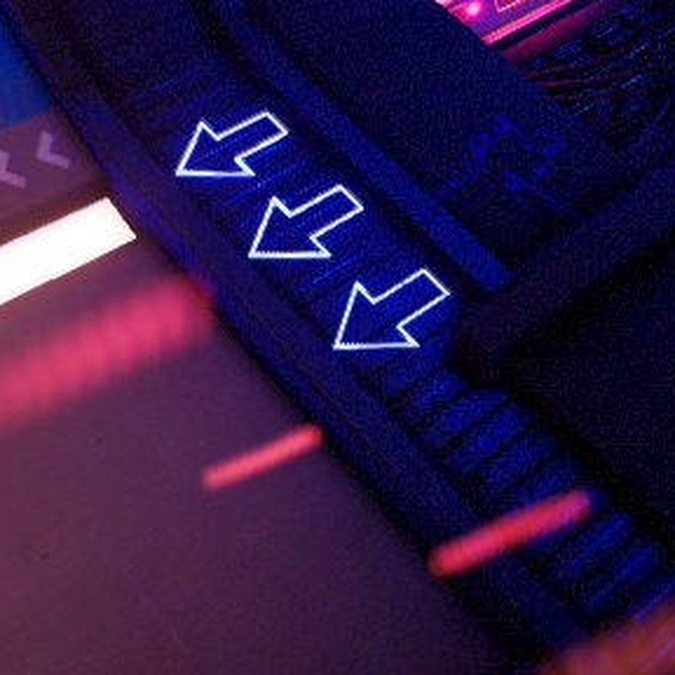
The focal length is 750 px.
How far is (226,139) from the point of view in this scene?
9.38m

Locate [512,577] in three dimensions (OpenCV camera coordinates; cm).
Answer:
(153, 211, 621)

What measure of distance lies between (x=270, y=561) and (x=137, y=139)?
16.2ft

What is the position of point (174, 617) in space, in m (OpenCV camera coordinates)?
(-1.49, 2.58, 6.57)

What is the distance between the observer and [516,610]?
6039 mm

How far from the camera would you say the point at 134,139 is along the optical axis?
8.97m

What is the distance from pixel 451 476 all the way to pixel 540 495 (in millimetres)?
865

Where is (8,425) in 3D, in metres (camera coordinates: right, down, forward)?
(-3.29, 0.94, 7.63)

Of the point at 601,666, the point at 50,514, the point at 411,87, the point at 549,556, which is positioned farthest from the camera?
the point at 411,87

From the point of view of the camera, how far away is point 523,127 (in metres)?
9.79

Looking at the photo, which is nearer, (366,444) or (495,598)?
(495,598)

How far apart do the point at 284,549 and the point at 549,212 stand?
16.3ft

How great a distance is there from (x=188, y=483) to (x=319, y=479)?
131cm

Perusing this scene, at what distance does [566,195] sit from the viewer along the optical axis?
30.2 feet

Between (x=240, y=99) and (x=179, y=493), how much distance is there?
16.2 feet

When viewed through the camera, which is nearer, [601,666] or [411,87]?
[601,666]

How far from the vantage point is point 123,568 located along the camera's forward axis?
22.4ft

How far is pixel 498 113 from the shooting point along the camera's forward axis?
9.91 meters

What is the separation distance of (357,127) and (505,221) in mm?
1999

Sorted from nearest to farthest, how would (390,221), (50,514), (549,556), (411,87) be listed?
(549,556) → (50,514) → (390,221) → (411,87)

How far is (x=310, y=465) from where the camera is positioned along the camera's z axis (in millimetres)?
7606

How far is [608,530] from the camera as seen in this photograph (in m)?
6.71

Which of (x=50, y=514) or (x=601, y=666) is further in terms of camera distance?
(x=50, y=514)
